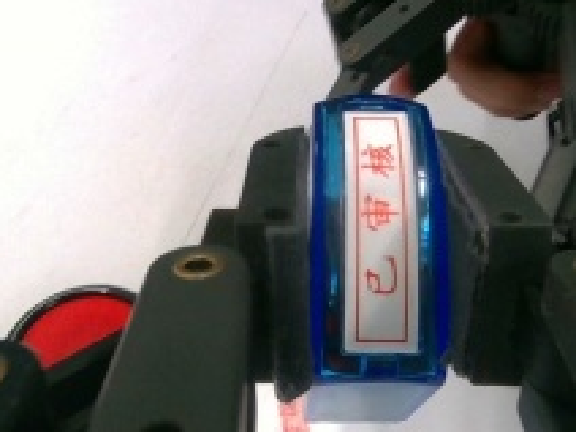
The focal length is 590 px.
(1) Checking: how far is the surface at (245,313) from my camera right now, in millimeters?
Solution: Around 71 millimeters.
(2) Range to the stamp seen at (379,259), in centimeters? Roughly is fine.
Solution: Looks like 9 centimeters.
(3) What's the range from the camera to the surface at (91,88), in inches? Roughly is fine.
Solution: I'd estimate 16 inches.
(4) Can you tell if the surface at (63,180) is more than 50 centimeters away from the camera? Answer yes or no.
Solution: No
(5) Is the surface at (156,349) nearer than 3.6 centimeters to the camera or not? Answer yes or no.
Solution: No
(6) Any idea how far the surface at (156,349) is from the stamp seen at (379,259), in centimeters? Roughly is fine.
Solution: Best guess: 4 centimeters.
